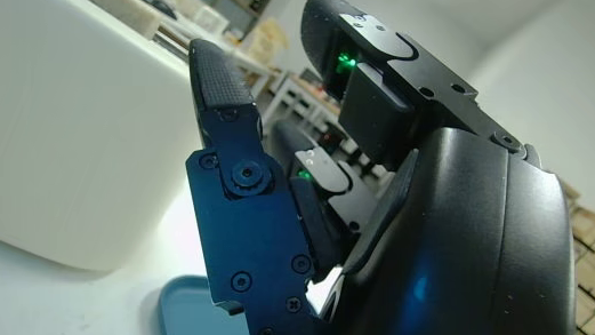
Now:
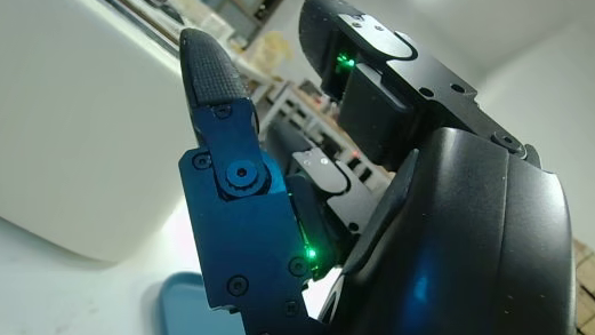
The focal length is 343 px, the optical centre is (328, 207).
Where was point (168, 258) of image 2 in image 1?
[167, 262]
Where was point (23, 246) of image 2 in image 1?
[7, 261]
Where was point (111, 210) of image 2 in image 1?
[96, 216]
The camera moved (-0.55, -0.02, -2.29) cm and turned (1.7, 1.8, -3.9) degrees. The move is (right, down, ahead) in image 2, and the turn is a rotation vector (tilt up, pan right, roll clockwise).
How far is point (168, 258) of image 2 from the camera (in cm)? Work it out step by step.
Same point in image 1: (167, 262)
Lens distortion: small
With the camera's turn undone = (167, 262) rotated by (-1.7, -1.8, 3.9) degrees = (149, 262)
Parallax in x = 149 − 168 = -19 px
Pixels from centre = 149 − 328 = -179 px
Depth = (focal length × move right − pixels from centre × move ahead) ÷ parallax = (343 × (-0.55) − (-179) × (-2.29)) ÷ (-19) = (-188.65 − 409.91) ÷ (-19) = -598.56 ÷ (-19) = 31.5 cm
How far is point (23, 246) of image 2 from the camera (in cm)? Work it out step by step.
Same point in image 1: (7, 261)
Lens distortion: small
With the camera's turn undone = (7, 261) rotated by (-1.7, -1.8, 3.9) degrees = (-19, 250)
Parallax in x = -19 − 23 = -42 px
Pixels from centre = -19 − 328 = -347 px
Depth = (focal length × move right − pixels from centre × move ahead) ÷ parallax = (343 × (-0.55) − (-347) × (-2.29)) ÷ (-42) = (-188.65 − 794.63) ÷ (-42) = -983.28 ÷ (-42) = 23.4 cm
